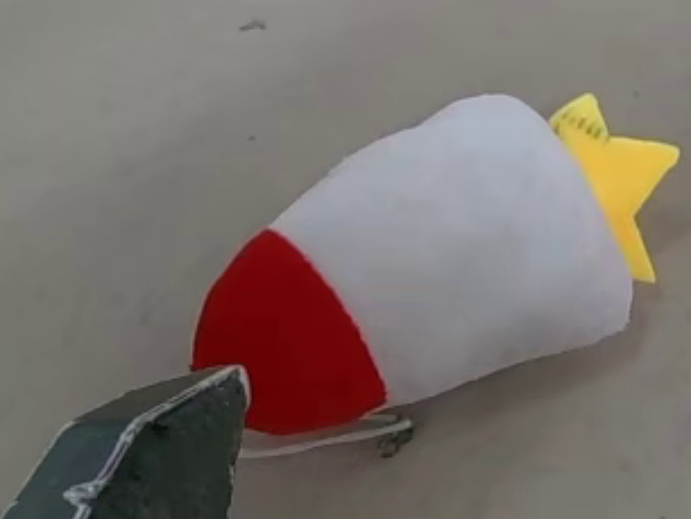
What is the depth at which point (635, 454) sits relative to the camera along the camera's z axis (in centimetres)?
20.6

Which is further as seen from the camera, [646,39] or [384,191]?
[646,39]

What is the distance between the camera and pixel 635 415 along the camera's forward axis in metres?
0.211

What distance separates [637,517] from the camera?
0.197 meters

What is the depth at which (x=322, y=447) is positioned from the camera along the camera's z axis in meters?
0.211

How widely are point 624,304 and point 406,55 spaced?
0.121 meters

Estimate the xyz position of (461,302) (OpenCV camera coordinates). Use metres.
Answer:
(0.025, 0.009, 0.194)

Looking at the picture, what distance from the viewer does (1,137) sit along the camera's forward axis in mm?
276

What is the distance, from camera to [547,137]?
21.4 cm

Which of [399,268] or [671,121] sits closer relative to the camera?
[399,268]

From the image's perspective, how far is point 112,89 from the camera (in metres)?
0.285

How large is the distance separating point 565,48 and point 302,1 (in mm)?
89

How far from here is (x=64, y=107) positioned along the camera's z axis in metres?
0.281

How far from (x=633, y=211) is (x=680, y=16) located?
110 millimetres

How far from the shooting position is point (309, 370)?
189 mm

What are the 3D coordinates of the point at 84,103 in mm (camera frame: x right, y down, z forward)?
(-76, -46, 282)

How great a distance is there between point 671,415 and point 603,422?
1.7cm

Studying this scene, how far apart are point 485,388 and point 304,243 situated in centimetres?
5.9

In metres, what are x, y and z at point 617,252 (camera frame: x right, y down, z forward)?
(0.064, -0.002, 0.206)

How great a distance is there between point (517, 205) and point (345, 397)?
0.189 ft
